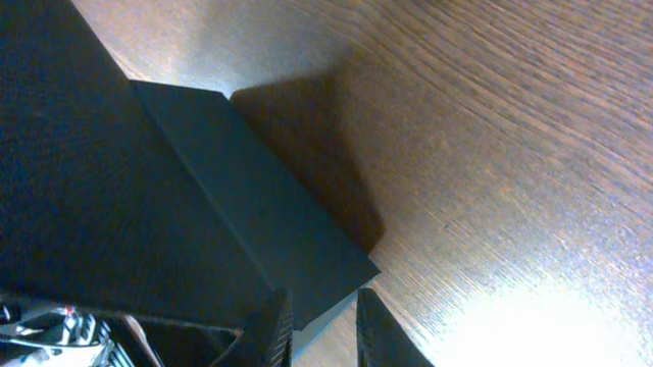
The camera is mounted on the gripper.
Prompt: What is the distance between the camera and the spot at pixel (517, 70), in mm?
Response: 178mm.

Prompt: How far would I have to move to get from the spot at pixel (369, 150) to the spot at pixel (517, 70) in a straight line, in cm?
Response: 9.8cm.

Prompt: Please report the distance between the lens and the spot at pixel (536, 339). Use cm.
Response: 19.4cm.

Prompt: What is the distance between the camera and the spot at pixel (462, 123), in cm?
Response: 19.7cm.

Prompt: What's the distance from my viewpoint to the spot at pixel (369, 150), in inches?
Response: 9.1in.

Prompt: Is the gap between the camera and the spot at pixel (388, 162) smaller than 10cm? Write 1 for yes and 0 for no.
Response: 0

